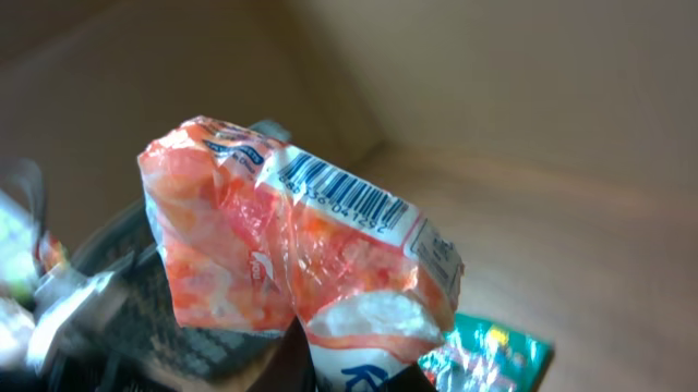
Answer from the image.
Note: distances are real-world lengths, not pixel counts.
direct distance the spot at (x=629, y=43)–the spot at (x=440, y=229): 0.354 m.
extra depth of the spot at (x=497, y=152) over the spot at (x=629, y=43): 0.294 m.
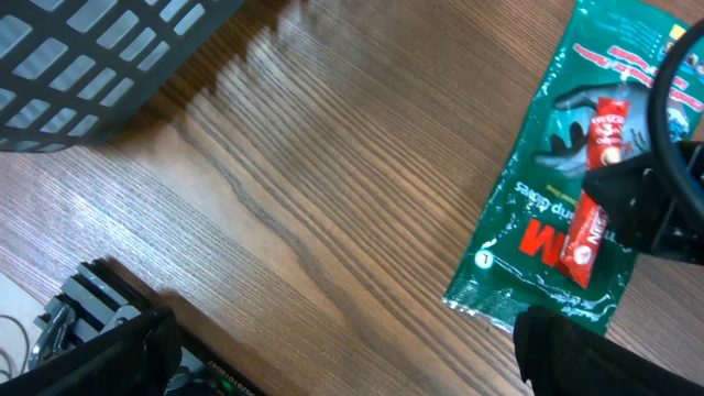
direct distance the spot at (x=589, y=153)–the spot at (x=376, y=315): 0.217 m.
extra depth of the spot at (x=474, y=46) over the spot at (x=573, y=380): 0.230 m.
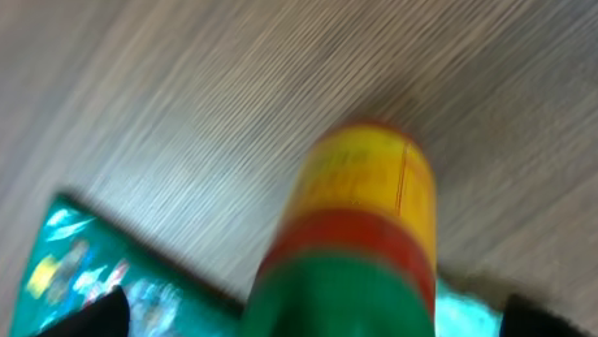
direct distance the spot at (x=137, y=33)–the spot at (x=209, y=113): 0.060 m.
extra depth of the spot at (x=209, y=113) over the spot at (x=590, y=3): 0.054 m.
